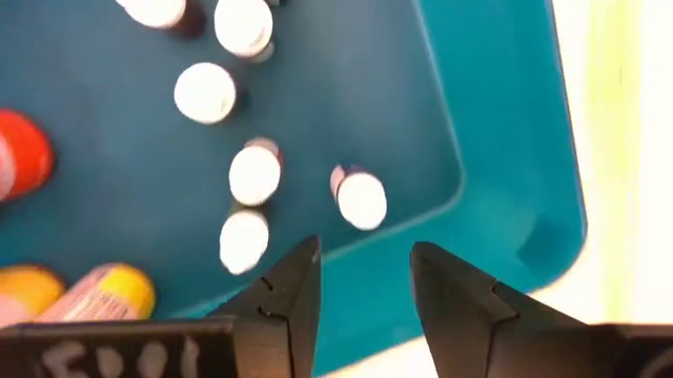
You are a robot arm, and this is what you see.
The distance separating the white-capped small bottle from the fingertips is 2.5cm.
